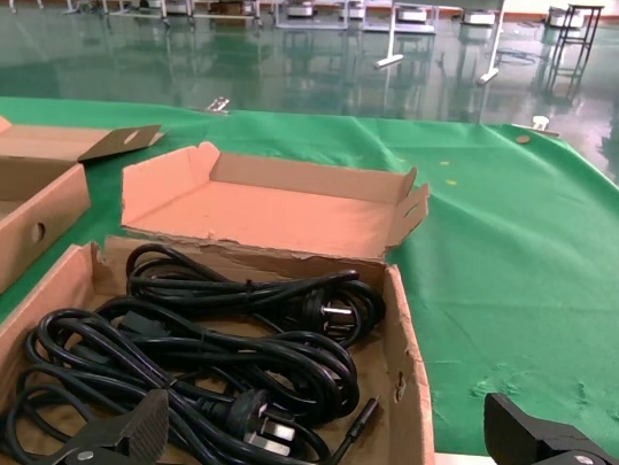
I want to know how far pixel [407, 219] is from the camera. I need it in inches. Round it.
around 17 in
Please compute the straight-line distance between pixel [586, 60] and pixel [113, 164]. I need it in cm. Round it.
around 438 cm
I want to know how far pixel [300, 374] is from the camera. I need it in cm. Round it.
around 29 cm
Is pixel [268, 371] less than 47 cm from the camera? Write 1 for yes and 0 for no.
1
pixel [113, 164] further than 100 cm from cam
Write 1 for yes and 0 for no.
0
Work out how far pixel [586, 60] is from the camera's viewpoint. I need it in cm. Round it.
around 379 cm
